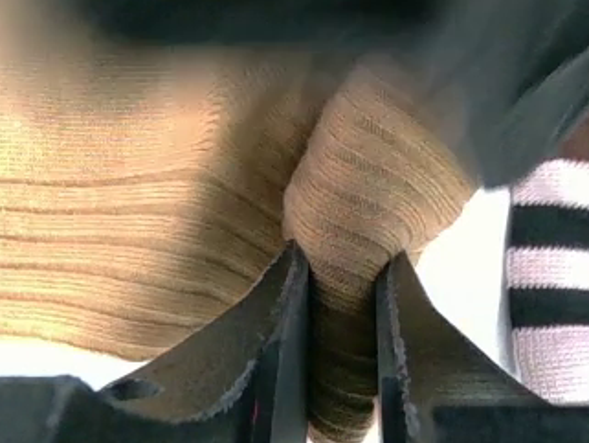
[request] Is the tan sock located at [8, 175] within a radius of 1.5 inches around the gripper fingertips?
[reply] no
